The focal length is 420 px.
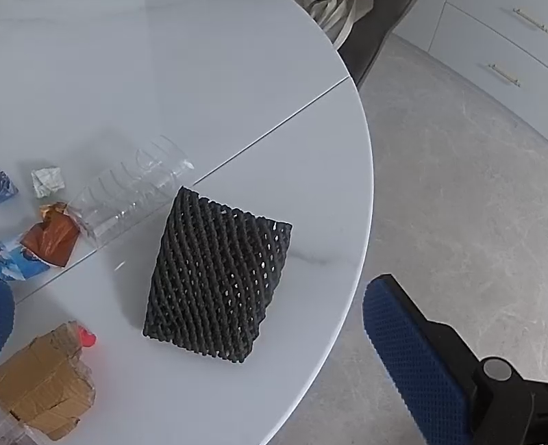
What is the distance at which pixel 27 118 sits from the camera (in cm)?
46.4

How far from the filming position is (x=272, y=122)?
505mm

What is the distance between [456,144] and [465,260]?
520 mm

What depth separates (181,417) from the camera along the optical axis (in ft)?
1.05

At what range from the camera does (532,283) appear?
4.299 ft

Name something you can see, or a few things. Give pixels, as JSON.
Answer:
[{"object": "black foam mesh sleeve", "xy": [214, 274]}]

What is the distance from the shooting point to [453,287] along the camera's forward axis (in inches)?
50.19

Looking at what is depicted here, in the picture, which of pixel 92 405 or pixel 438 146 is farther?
pixel 438 146

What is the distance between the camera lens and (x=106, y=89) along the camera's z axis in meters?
0.51

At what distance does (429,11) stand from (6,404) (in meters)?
2.06

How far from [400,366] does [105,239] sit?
1.162 ft

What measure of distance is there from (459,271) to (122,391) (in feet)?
4.04

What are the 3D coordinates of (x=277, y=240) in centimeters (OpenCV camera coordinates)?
(0.3, 1.5, 34.2)

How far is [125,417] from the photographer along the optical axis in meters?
0.31

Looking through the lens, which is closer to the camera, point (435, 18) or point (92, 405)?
point (92, 405)

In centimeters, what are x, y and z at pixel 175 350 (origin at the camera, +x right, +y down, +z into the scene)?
(-8.1, 11.3, 35.1)

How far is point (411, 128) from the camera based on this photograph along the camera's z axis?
162.0cm

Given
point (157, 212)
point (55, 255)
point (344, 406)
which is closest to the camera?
point (55, 255)
